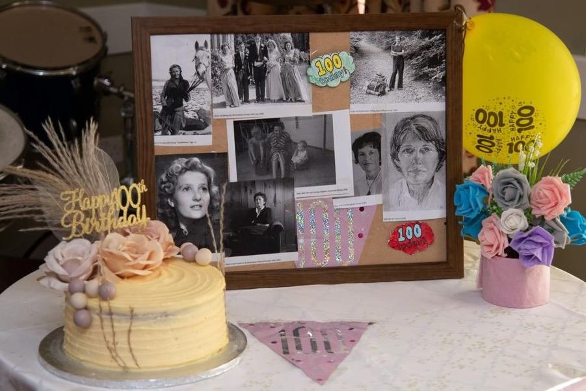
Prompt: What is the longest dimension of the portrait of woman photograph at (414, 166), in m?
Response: 0.16

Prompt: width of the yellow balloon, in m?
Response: 0.19

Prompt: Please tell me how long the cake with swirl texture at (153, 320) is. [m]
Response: 0.22

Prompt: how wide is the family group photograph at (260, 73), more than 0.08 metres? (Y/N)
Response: Y

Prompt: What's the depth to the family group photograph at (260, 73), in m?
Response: 1.88

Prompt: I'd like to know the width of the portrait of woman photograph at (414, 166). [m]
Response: 0.09

